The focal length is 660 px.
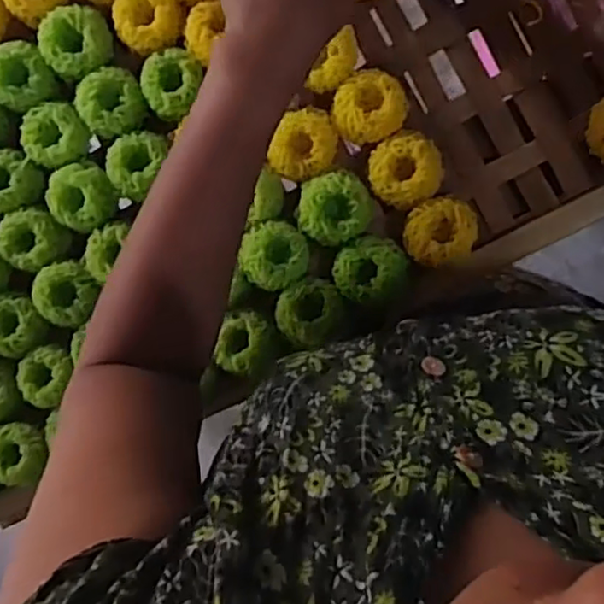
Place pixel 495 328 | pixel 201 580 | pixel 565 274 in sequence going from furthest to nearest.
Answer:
pixel 565 274, pixel 495 328, pixel 201 580

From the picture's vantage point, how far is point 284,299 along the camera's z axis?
48.0 cm

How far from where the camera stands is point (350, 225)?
470 millimetres

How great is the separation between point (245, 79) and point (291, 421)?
199 mm

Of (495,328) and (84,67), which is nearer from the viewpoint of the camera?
(495,328)

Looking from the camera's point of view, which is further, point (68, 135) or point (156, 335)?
point (68, 135)

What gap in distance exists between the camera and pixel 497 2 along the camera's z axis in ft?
1.53

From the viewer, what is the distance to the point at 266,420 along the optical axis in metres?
0.35

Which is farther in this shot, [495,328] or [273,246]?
[273,246]

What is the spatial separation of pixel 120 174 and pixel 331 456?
28.3 centimetres

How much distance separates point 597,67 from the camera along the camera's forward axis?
469 millimetres

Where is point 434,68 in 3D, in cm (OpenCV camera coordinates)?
(9.6, -16.9, 48.1)

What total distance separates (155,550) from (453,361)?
18.1 centimetres

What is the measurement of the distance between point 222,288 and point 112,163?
0.15 m

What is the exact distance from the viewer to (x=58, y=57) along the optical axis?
0.48 metres

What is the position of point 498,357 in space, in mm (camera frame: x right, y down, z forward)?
(103, 29, 350)

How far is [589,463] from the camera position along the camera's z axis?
11.30 inches

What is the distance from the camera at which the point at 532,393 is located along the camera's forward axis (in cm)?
32.8

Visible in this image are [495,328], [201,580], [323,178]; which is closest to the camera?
[201,580]

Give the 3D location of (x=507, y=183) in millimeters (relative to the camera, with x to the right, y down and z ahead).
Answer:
(147, -85, 478)

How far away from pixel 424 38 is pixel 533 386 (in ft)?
0.91

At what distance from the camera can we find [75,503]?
33.0cm

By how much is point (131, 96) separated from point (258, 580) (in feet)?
1.20
